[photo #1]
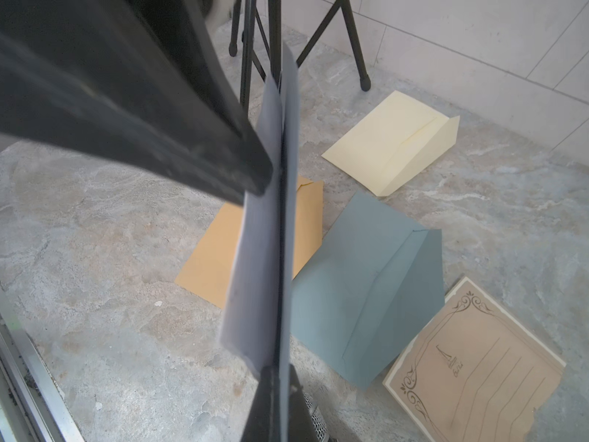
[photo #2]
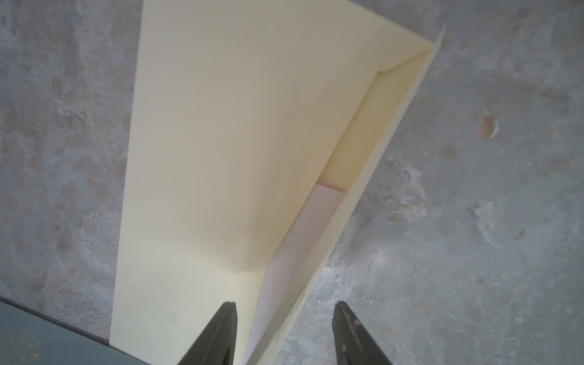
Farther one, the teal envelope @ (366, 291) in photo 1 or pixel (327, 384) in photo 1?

teal envelope @ (366, 291) in photo 1

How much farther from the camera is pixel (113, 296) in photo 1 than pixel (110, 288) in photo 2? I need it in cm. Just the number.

16.5

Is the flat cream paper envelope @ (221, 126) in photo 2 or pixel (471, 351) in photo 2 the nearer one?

flat cream paper envelope @ (221, 126) in photo 2

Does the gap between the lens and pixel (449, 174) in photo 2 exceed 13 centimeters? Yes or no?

no

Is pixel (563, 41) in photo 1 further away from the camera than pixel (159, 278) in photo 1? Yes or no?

yes

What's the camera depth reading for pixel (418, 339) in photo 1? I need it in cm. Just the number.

29.3

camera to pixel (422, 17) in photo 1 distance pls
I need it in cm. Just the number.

45.1

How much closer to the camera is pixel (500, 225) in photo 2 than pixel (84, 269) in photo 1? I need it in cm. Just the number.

21.0

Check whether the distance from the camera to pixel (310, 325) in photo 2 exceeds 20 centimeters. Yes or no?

no

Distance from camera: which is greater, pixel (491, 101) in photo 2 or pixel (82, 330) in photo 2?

pixel (82, 330) in photo 2

